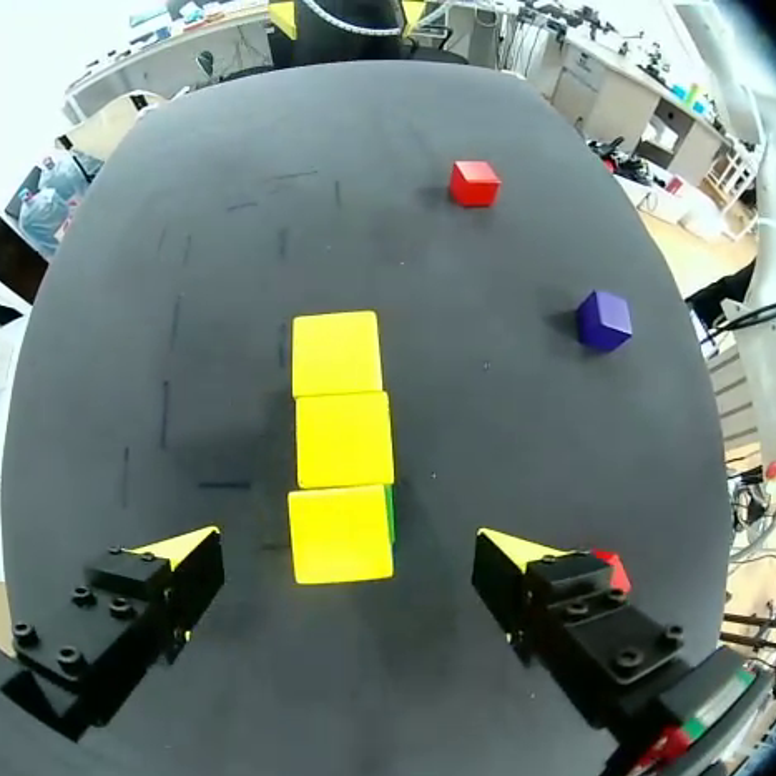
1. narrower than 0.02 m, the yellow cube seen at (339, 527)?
no
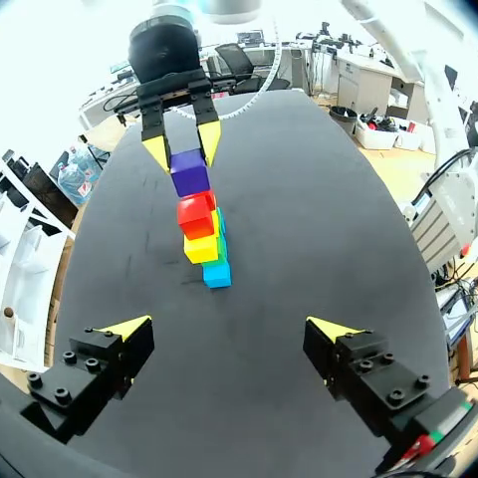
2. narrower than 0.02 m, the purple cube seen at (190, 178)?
no
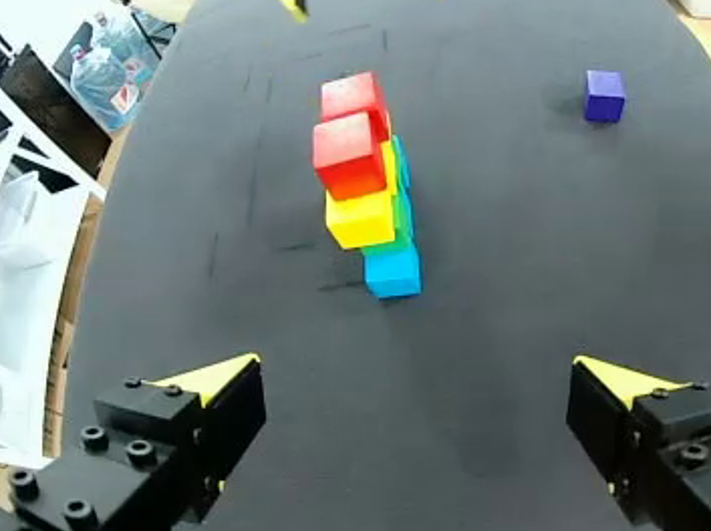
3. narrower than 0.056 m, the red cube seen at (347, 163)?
yes
